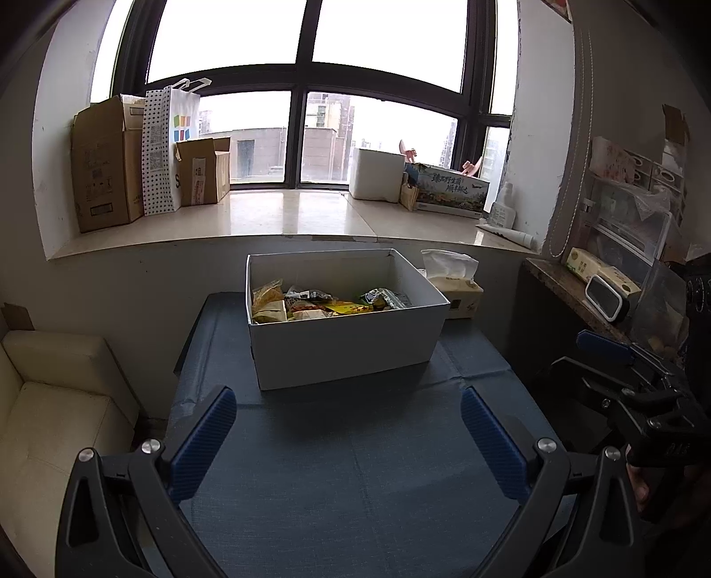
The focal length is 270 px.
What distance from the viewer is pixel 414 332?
401 mm

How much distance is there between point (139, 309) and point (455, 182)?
1.041 metres

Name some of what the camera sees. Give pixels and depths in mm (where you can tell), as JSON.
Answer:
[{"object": "pale stone sill", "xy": [276, 214], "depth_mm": 655}, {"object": "cream sofa", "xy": [53, 400]}, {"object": "sill stand cardboard boxes", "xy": [107, 165]}, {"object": "blue-clothed table", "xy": [356, 467], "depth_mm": 290}, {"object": "white foam box", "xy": [376, 174], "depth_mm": 844}, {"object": "wide window", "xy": [307, 89]}]

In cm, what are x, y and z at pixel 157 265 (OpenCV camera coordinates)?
(-43.2, -9.6, 49.4)

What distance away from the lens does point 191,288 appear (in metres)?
0.545

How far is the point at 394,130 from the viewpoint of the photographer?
95.0cm

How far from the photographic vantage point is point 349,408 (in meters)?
0.363

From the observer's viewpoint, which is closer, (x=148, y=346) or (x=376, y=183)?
(x=148, y=346)

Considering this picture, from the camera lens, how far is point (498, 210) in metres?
0.802

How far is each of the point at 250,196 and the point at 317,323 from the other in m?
0.699

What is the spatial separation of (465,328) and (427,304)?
0.532ft

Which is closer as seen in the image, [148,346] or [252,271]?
[252,271]

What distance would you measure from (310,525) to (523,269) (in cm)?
83.4

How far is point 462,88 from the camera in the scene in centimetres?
81.6

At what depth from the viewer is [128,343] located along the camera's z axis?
0.580 m

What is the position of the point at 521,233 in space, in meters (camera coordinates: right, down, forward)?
(0.545, -0.239, 0.728)

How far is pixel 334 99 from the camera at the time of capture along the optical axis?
2.730 feet

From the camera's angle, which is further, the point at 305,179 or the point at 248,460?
the point at 305,179
